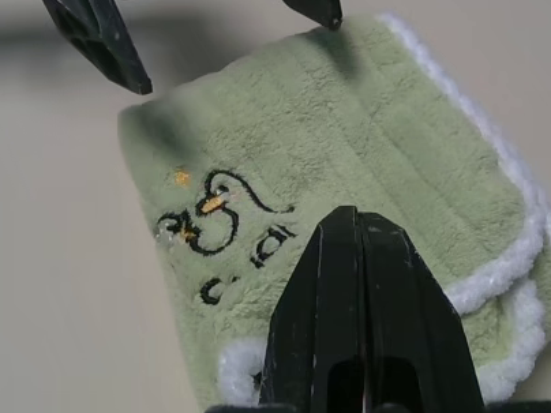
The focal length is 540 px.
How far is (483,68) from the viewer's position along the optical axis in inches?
11.58

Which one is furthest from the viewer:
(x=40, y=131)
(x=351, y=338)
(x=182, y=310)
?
(x=40, y=131)

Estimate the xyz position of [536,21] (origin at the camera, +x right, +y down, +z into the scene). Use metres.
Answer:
(0.167, -0.119, 0.329)

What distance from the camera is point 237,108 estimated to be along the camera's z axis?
0.673 feet

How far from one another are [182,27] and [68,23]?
5.44 inches

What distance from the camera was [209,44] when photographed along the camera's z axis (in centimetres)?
29.9

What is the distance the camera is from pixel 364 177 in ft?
0.620

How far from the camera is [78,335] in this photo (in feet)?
0.628

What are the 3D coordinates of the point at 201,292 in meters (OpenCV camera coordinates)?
(-0.023, 0.027, 0.170)

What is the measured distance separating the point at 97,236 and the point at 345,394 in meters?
0.164

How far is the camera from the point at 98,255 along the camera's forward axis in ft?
0.696

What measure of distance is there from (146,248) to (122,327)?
0.034 metres

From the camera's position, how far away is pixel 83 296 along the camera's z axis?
201 mm

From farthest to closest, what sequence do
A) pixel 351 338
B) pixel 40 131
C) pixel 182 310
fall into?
1. pixel 40 131
2. pixel 182 310
3. pixel 351 338

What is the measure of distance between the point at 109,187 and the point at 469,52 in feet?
0.702

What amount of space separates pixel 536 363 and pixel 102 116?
0.216 m

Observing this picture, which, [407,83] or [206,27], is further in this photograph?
[206,27]

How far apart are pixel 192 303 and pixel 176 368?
0.097 ft

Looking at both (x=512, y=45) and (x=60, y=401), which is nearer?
(x=60, y=401)

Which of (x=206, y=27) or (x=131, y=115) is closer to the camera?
(x=131, y=115)

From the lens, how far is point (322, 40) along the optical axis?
219 millimetres

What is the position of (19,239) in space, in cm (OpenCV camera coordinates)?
(-10.1, 1.3, 21.6)

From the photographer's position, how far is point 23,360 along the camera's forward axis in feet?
0.609
